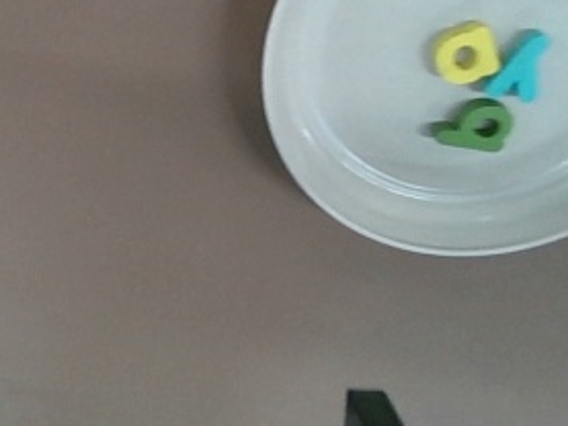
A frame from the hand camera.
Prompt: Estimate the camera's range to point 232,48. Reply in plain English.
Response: The depth of point 232,48 is 350 mm.

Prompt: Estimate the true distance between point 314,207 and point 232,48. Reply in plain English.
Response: Between point 314,207 and point 232,48, the distance is 97 mm.

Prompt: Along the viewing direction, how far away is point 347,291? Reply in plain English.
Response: Point 347,291 has a depth from the camera of 439 mm.

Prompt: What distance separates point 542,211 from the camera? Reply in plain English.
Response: The range from the camera to point 542,211 is 398 mm.

